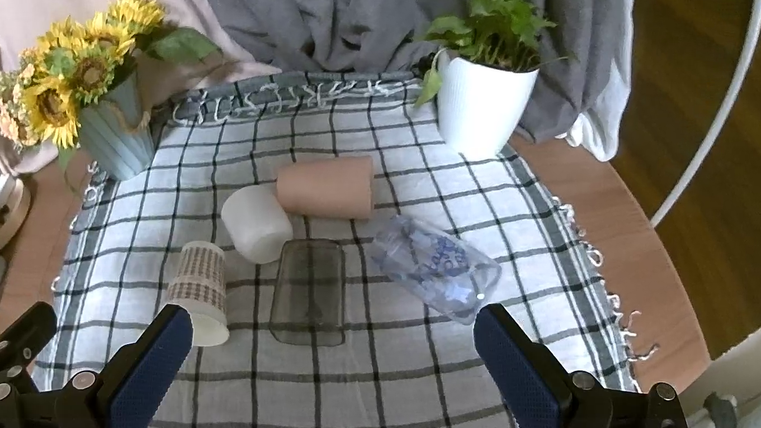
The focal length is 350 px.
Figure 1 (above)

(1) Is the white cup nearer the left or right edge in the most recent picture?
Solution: left
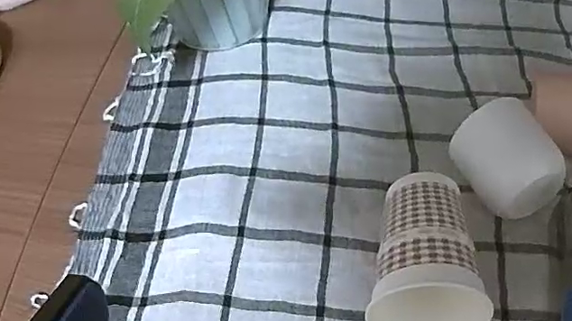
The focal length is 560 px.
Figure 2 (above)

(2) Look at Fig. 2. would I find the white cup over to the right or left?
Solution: right
